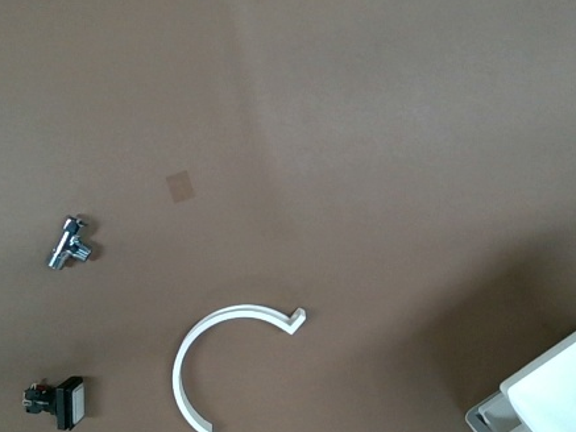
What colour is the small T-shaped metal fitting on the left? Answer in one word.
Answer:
Silver
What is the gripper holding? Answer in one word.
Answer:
Nothing
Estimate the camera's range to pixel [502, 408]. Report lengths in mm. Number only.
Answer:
594
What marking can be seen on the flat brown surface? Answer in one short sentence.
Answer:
There is a small, slightly darker four-sided patch on it.
